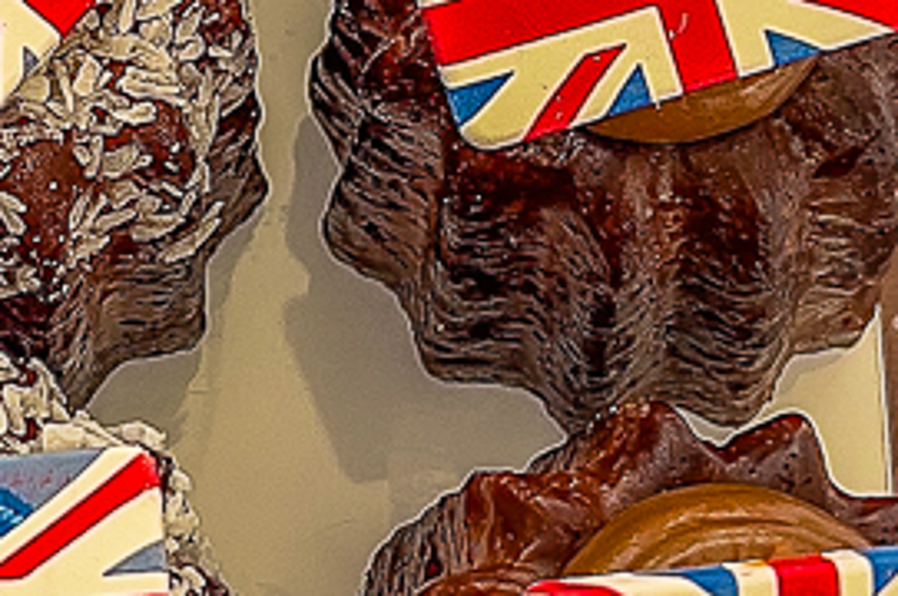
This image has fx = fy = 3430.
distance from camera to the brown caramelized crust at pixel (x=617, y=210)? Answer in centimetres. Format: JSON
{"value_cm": 30.5}
